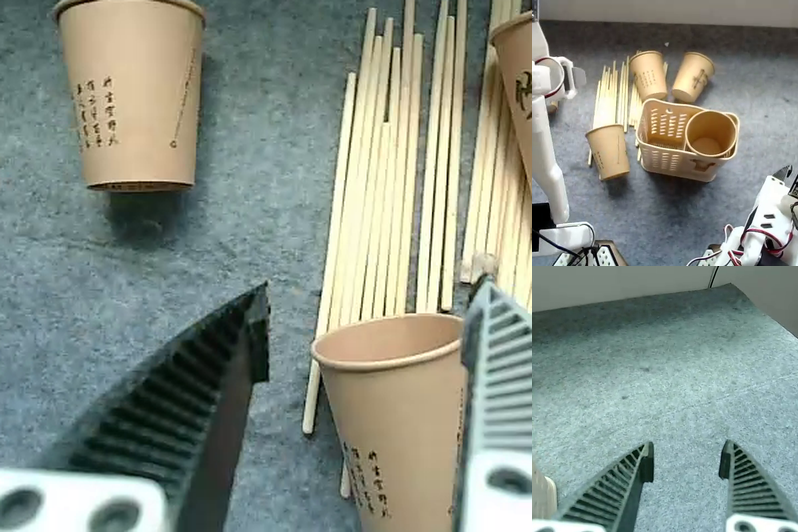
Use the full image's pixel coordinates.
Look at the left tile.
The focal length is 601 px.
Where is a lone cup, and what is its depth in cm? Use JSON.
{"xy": [136, 86], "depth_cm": 28.3}
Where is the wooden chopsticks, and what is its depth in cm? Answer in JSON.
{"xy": [388, 157], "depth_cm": 33.7}
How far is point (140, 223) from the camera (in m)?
0.329
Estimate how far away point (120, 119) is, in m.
0.285
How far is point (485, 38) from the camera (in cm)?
35.1
